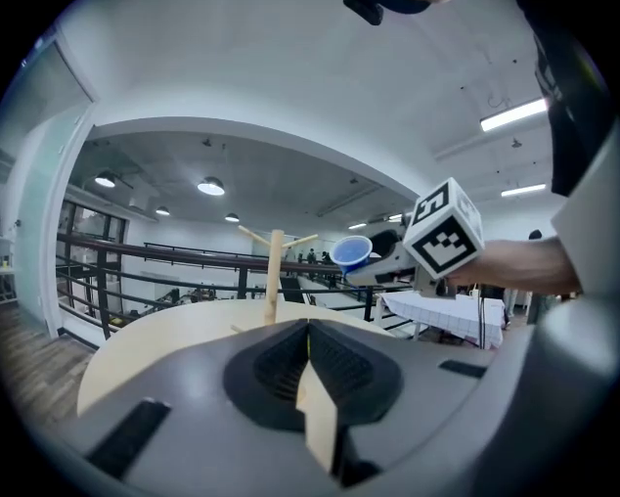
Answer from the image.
Which is farther out, the surface at (426, 201) or the surface at (381, 313)? Tell me briefly.
=> Farther: the surface at (381, 313)
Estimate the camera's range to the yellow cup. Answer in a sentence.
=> I can't see the yellow cup here.
Compared with the surface at (394, 177), is the mug tree closer to the camera? (yes/no)
=> yes
When you look at this picture and think about how far things are from the camera, which would you say is nearer, the surface at (276, 115) or the blue cup? Answer in a sentence.
=> That's the blue cup.
How far away from the viewer does the surface at (306, 381) sit? Tell me briefly.
=> 28.8 cm or so.
